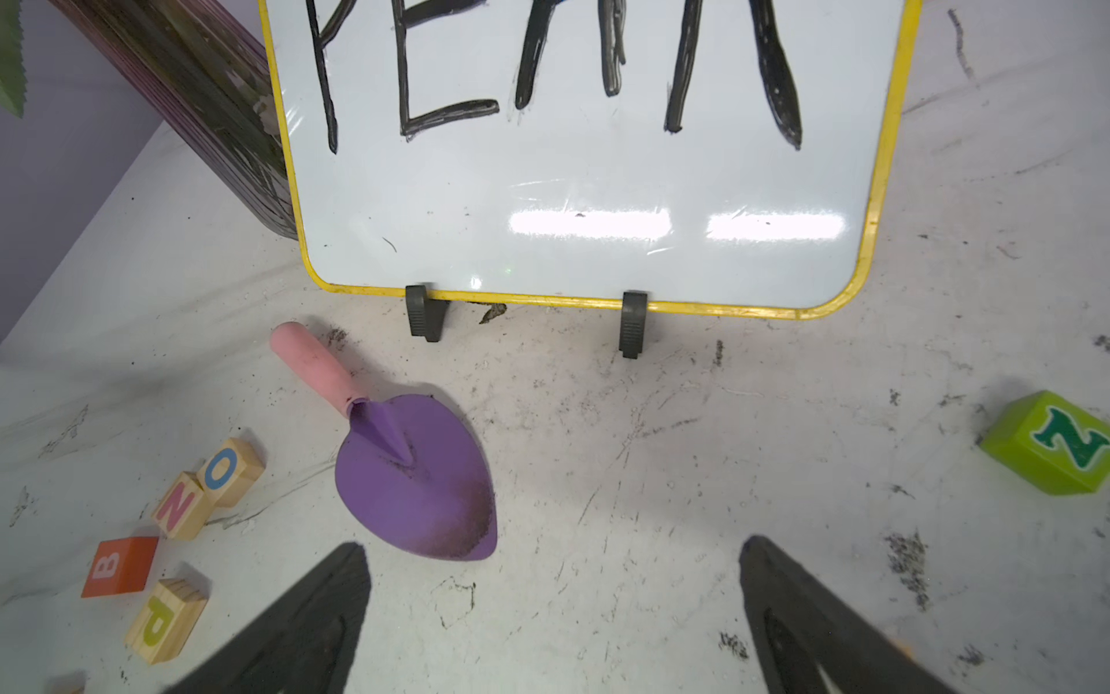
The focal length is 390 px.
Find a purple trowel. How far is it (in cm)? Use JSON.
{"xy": [414, 485], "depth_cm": 21.5}
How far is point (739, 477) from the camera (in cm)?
20.2
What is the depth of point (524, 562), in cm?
20.8
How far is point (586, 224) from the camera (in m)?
0.23
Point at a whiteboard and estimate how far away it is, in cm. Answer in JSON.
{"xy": [552, 198], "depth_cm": 23.0}
